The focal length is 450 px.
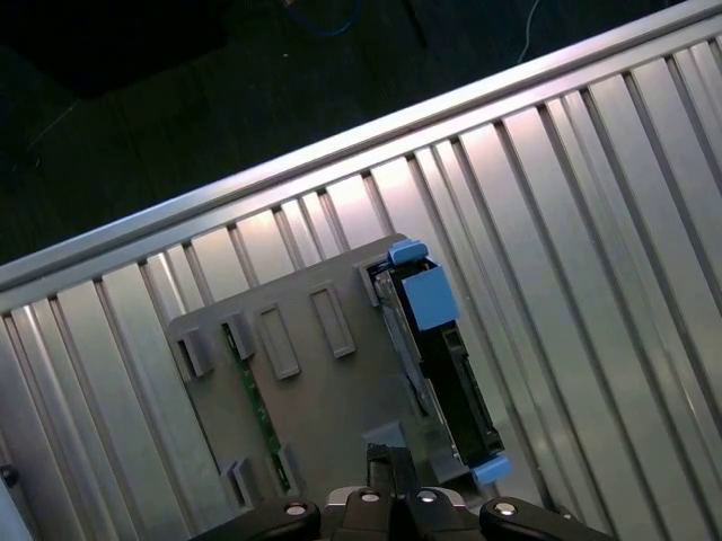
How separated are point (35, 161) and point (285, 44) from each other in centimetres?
73.5

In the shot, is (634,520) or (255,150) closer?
(634,520)

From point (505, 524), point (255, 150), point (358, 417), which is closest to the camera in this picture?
point (505, 524)

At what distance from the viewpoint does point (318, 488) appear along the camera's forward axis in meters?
0.35

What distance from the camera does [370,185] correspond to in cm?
37.2

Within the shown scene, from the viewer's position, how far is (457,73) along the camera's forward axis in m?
1.19

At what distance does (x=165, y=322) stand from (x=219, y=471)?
5.03 inches

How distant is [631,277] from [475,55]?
1020 millimetres

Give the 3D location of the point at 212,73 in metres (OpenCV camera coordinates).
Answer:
(-0.396, -0.539, 1.178)

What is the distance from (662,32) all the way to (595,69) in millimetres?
69

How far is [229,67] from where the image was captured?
1.18m

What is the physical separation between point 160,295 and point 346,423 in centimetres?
18.3

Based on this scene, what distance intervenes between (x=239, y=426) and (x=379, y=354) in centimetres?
12.5

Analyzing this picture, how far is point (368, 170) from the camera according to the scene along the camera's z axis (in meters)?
0.37

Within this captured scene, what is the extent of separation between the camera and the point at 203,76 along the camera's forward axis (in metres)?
1.18

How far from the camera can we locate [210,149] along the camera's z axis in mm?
1170

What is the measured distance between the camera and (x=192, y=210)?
14.42 inches

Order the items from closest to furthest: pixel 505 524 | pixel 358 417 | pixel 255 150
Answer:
1. pixel 505 524
2. pixel 358 417
3. pixel 255 150

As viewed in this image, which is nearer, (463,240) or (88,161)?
(463,240)

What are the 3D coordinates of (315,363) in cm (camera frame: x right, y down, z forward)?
(-3.7, 6.9, 35.5)

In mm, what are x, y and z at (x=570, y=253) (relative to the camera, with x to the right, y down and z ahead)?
(174, -19, 370)

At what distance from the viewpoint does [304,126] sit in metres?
1.17

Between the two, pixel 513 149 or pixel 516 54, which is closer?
pixel 513 149
